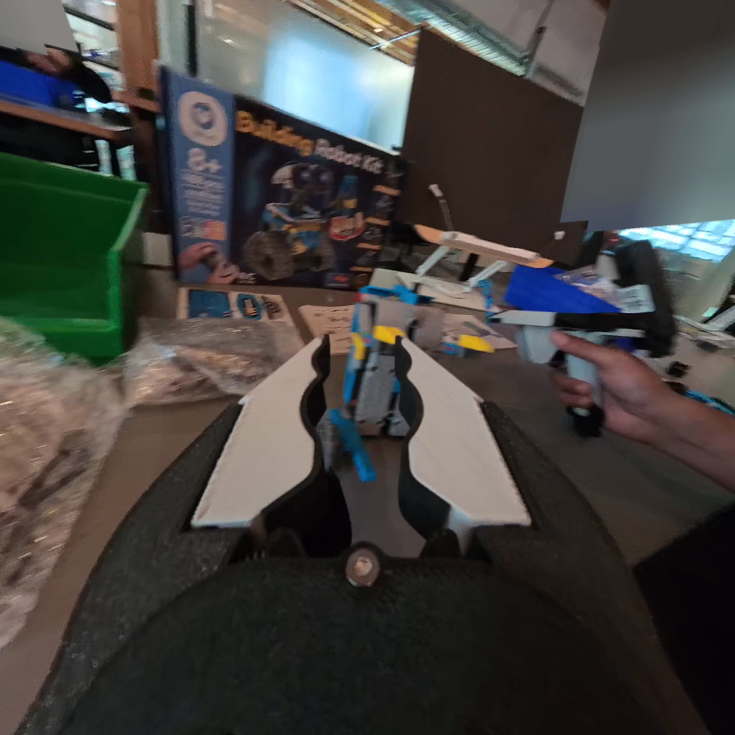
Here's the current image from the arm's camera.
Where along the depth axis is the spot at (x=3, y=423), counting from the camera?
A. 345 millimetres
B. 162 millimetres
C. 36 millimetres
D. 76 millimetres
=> B
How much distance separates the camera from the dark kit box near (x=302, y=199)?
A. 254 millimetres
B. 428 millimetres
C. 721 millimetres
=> B
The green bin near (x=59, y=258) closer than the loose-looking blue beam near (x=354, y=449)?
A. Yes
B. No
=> B
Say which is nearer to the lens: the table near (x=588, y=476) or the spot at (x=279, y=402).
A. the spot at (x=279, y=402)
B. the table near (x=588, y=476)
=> A
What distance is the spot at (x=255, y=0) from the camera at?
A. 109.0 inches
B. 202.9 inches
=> A
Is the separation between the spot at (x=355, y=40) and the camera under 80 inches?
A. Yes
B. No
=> B
